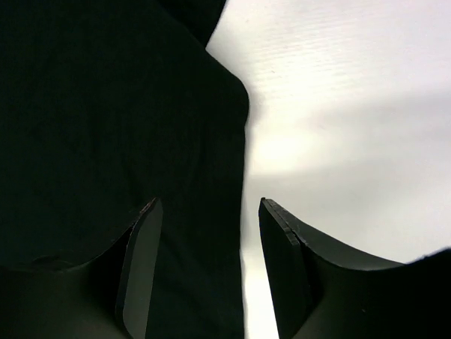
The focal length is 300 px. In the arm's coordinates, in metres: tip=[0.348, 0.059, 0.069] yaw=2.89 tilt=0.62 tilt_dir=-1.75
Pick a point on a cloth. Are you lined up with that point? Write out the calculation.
Cloth: at (105, 112)
Going straight down, the gripper lands at: (215, 170)
Gap right in the picture ≈ -0.077 m
Gap up in the picture ≈ 0.043 m
Picture right, in the arm's axes = (cos(yaw), sin(yaw)) = (cos(2.89), sin(2.89)) = (-0.969, 0.249)
Picture up, in the arm's axes = (-sin(yaw), cos(yaw)) = (-0.249, -0.969)
Move = gap right · picture right + gap up · picture up = -0.077 · (-0.969, 0.249) + 0.043 · (-0.249, -0.969) = (0.064, -0.061) m
New position = tip + move = (0.348, 0.059) + (0.064, -0.061) = (0.412, -0.002) m
Distance to move = √(0.064² + (-0.061)²) = 0.088 m
Lined up (within 0.02 m)? 0.088 ≥ 0.02, so no
